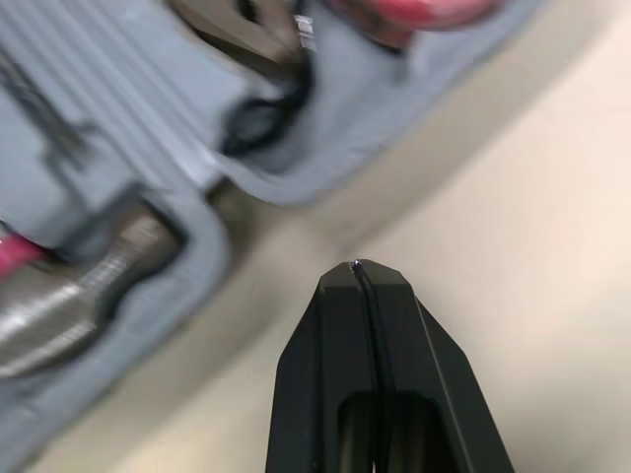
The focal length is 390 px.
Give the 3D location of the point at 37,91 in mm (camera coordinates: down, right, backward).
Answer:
(-40, -75, -102)

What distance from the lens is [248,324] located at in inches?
3.89

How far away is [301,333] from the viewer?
0.07 m

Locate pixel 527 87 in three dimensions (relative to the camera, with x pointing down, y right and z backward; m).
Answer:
(-0.042, 0.057, -0.105)

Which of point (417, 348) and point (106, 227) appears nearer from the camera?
point (417, 348)

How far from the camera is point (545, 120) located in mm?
105

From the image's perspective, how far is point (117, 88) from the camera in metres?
0.10

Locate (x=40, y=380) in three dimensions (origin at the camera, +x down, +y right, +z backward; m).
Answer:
(0.033, -0.066, -0.090)

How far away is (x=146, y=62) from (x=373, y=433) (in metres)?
0.10

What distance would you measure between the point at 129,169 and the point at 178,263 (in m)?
0.03

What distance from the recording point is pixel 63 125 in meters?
0.10

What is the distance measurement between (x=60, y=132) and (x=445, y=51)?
10.1cm

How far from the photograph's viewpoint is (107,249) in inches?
3.79

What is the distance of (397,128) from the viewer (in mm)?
102

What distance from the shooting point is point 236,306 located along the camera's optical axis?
0.10 metres

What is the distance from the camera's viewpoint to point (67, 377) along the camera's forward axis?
0.297 ft

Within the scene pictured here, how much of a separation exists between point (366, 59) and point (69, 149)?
0.264 feet

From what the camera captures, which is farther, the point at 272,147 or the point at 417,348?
the point at 272,147

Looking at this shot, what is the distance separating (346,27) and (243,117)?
36mm

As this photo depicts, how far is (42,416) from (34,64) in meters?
0.09
